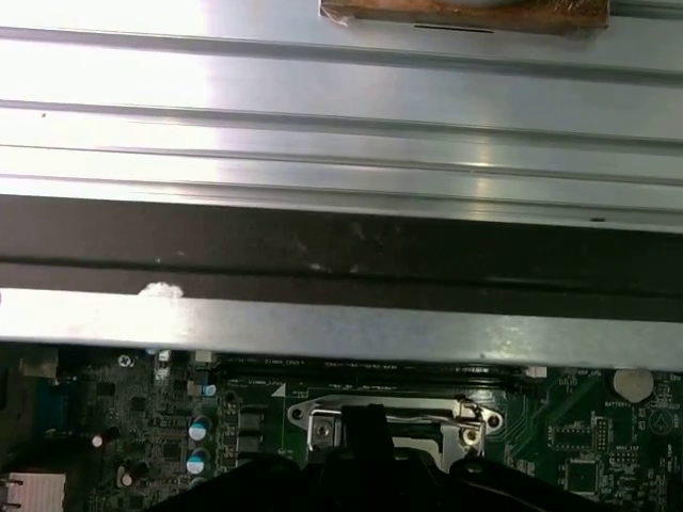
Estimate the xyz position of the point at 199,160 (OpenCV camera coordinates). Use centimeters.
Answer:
(-7.7, -5.5, 23.2)

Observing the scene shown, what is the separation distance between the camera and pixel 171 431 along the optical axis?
19.7 cm

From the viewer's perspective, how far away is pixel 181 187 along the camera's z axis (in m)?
0.233

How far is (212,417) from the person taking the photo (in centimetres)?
19.8

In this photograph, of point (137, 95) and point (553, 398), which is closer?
point (553, 398)

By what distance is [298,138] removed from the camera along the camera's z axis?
233 millimetres

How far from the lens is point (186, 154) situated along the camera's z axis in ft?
0.759

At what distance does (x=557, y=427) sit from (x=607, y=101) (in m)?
0.180

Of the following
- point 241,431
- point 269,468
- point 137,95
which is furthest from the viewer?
point 137,95

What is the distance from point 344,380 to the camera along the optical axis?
0.656 ft

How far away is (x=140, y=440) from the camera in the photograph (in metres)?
0.196

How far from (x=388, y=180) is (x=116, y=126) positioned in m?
0.152

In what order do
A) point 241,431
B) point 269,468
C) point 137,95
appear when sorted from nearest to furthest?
1. point 269,468
2. point 241,431
3. point 137,95

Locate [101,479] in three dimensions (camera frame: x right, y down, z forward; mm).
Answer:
(-110, 102, 195)

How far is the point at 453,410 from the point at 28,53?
0.946ft

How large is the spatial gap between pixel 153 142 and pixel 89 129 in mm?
36

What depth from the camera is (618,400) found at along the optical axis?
20.5 centimetres

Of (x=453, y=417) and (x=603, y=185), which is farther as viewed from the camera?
(x=603, y=185)

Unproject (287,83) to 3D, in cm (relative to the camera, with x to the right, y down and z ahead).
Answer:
(-2.8, -9.7, 23.1)

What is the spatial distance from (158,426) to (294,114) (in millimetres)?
172

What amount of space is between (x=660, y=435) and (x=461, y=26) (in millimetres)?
236

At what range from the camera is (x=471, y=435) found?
197 mm

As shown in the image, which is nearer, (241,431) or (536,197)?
(241,431)
